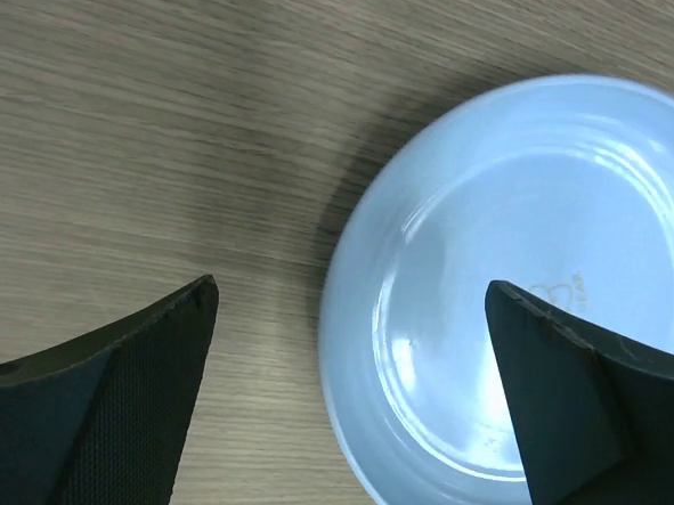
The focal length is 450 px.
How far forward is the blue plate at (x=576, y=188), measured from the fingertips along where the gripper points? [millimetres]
Approx. 56mm.
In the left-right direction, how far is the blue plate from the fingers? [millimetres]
95mm to the right.
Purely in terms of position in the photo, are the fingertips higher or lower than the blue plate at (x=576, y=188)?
Lower.
